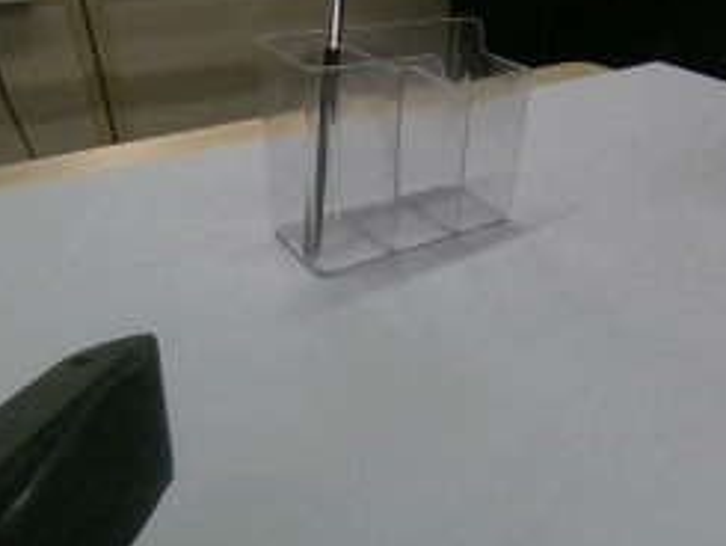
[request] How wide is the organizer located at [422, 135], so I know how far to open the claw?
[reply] about 5.2 in
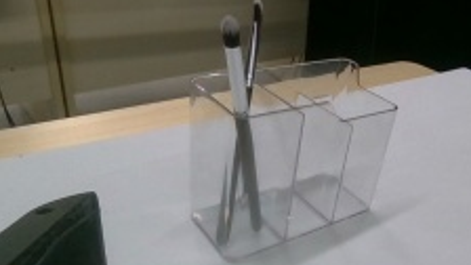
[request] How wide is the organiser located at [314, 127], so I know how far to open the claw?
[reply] about 5.1 in
